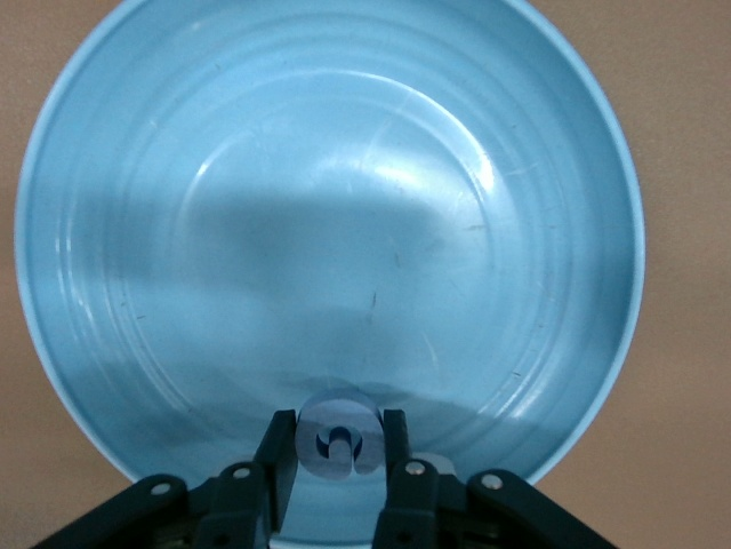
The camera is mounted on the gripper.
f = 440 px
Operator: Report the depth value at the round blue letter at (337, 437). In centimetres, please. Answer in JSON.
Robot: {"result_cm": 14.5}
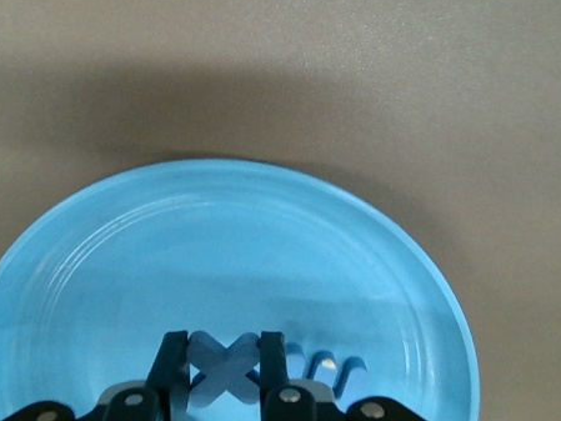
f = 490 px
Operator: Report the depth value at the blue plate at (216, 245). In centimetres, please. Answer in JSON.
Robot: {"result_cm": 19.0}
